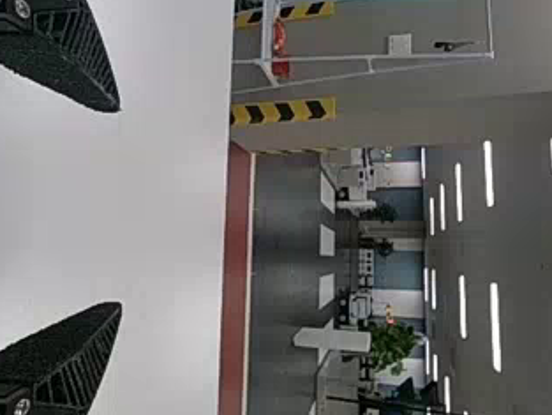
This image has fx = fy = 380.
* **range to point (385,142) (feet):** 9.0
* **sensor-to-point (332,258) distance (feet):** 27.1
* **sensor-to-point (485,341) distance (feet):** 20.8
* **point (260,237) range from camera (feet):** 11.4
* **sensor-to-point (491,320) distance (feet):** 19.9
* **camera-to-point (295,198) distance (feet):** 16.1
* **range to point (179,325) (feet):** 1.6
